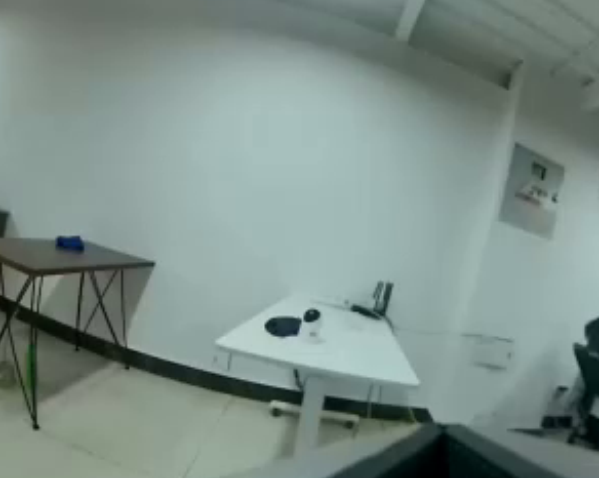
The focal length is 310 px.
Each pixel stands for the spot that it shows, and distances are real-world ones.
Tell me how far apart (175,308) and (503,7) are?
108.17 inches

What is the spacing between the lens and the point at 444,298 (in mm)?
1806

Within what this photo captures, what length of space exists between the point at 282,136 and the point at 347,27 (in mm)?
911

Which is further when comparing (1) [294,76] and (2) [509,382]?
(1) [294,76]

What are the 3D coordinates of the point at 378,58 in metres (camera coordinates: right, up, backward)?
(0.451, 1.245, -1.938)

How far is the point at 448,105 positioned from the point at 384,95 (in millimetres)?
445

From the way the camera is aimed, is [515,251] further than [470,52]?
No

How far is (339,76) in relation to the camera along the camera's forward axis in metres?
1.96

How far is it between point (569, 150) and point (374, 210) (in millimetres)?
1462

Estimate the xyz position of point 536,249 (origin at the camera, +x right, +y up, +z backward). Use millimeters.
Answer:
(1473, -35, -1546)

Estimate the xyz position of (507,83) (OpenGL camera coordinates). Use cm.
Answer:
(145.3, 126.3, -184.9)

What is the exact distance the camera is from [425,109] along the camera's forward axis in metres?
1.88

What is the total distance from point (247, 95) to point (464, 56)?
5.088 feet

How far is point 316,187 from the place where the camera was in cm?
194.2

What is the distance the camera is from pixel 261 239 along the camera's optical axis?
196.6cm

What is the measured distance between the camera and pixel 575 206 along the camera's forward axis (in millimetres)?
1515

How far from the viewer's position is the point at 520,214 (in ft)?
5.16

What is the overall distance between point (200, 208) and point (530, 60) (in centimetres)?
243.9

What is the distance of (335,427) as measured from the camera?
5.459ft

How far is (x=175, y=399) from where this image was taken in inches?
69.14

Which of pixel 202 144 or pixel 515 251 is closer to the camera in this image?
pixel 515 251
